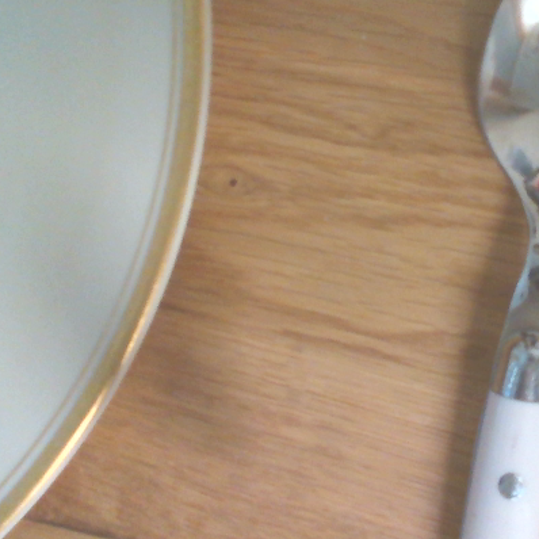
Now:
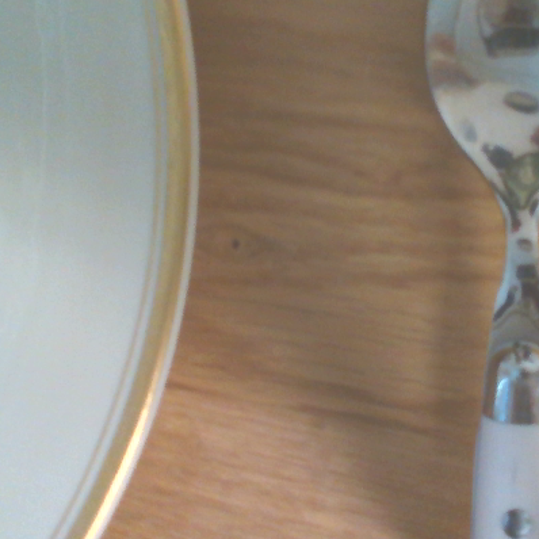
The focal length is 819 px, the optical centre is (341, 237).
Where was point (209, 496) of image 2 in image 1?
[197, 409]
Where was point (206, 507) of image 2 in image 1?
[194, 418]
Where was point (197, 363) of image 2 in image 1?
[190, 287]
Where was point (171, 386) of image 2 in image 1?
[164, 307]
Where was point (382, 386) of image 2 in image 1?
[360, 318]
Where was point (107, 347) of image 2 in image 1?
[114, 259]
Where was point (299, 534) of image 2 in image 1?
[277, 447]
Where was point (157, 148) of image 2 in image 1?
[169, 81]
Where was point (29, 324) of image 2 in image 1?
[44, 235]
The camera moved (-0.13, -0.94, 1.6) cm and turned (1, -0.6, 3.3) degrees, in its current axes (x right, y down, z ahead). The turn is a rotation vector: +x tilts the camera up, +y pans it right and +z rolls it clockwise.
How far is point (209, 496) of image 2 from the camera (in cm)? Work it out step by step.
Match in image 1: (197, 409)
Lens distortion: small
Corrected for the turn = (197, 409) rotated by (-1, 0.6, -3.3) degrees = (216, 431)
Disparity in y = 431 - 496 = -65 px
Pixels from centre = 431 - 237 = 194 px
Depth = (focal length * move down - pixels from centre * move ahead) / disparity = (819 * (-0.94) - 194 * 1.6) / (-65) = (-769.86 - 310.4) / (-65) = -1080.26 / (-65) = 16.6 cm
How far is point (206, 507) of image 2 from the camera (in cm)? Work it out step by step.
Match in image 1: (194, 418)
Lens distortion: small
Corrected for the turn = (194, 418) rotated by (-1, 0.6, -3.3) degrees = (213, 441)
Disparity in y = 441 - 507 = -66 px
Pixels from centre = 441 - 237 = 204 px
Depth = (focal length * move down - pixels from centre * move ahead) / disparity = (819 * (-0.94) - 204 * 1.6) / (-66) = (-769.86 - 326.4) / (-66) = -1096.26 / (-66) = 16.6 cm
